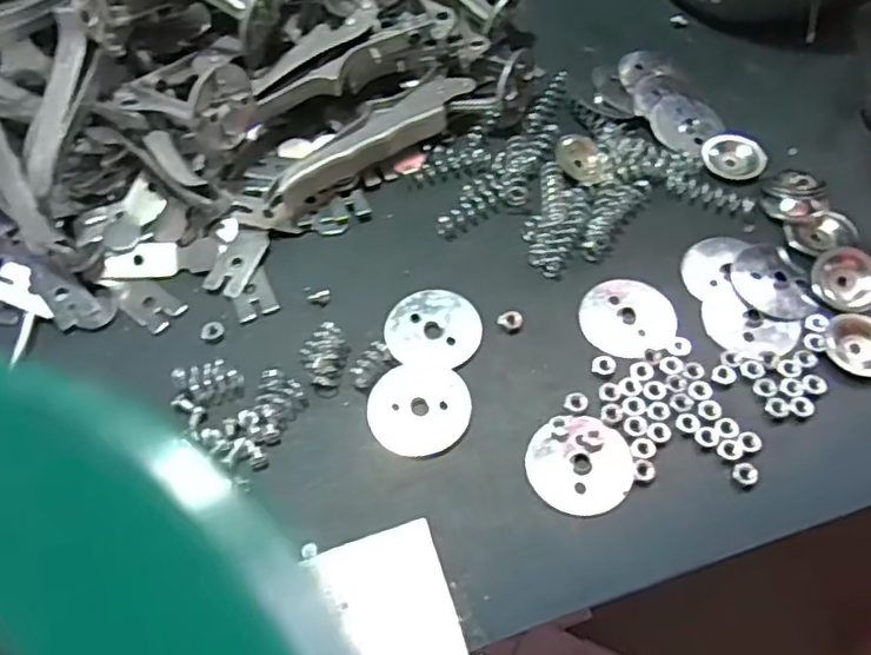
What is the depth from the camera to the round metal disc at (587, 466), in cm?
31.0
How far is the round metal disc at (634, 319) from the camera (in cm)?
34.8
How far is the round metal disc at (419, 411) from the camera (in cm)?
32.7
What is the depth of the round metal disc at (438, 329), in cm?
34.9
